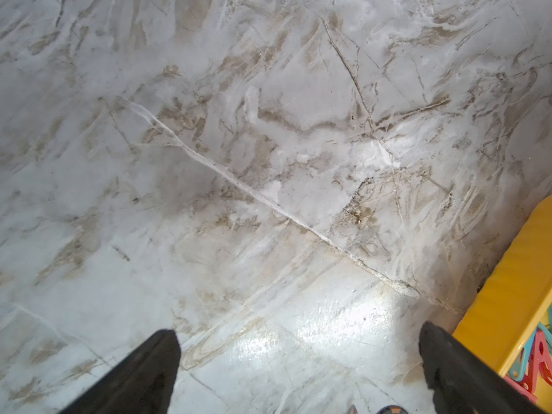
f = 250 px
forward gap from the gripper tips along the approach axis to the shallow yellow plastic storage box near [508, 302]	8.6 cm
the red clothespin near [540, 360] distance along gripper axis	8.3 cm
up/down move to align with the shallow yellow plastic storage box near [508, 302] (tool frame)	7.9 cm down
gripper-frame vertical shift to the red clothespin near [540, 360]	14.7 cm down
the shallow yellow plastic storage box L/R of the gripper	right
